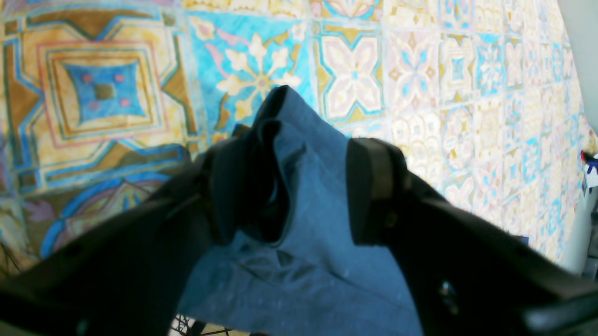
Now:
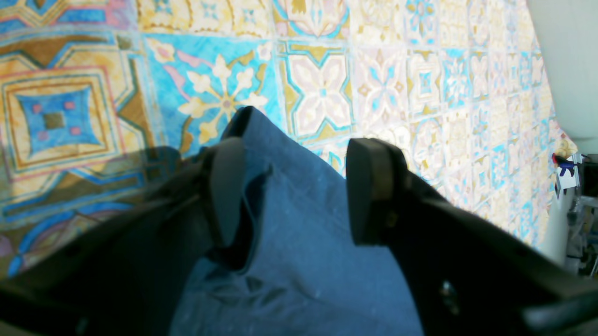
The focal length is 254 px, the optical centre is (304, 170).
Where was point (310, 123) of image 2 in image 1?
[341, 105]
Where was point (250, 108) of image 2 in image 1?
[285, 87]
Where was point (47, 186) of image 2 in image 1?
[97, 154]
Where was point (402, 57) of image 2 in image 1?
[435, 41]
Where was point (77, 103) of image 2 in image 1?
[126, 76]
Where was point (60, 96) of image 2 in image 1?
[110, 69]
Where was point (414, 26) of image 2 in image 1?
[448, 9]
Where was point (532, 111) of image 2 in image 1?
[564, 105]
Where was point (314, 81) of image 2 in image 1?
[346, 63]
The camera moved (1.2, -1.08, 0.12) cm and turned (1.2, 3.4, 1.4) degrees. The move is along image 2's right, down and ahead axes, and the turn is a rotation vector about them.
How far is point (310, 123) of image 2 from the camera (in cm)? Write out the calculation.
In image 1: (341, 105)
Lens distortion: small
Without the rotation = (341, 105) rotated by (-1.2, -3.4, -1.4) degrees = (324, 110)
Shift in x = 324 - 310 = 14 px
Pixels from centre = 324 - 304 = 20 px
Depth = (focal length * move right - pixels from centre * move ahead) / shift = (254 * 1.2 - 20 * 0.12) / 14 = (304.8 - 2.4) / 14 = 302.4 / 14 = 21.6 cm
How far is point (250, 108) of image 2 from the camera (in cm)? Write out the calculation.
In image 1: (285, 87)
Lens distortion: small
Without the rotation = (285, 87) rotated by (-1.2, -3.4, -1.4) degrees = (268, 93)
Shift in x = 268 - 250 = 18 px
Pixels from centre = 268 - 304 = -36 px
Depth = (focal length * move right - pixels from centre * move ahead) / shift = (254 * 1.2 - (-36) * 0.12) / 18 = (304.8 - (-4.32)) / 18 = 309.12 / 18 = 17.2 cm
